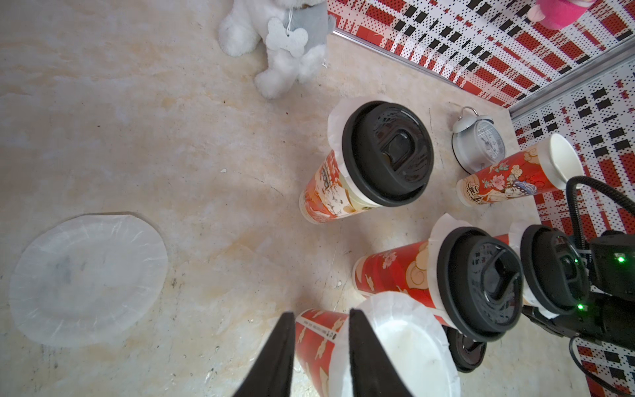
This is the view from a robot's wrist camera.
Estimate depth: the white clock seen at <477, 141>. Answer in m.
About 0.488 metres
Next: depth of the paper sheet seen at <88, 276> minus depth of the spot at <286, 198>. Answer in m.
About -0.107 metres
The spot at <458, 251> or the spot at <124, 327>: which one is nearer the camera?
The spot at <458, 251>
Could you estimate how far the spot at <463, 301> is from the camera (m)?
About 0.174 metres
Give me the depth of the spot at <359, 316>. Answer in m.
About 0.088 metres
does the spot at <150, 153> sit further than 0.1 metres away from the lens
Yes
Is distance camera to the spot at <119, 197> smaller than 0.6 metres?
Yes
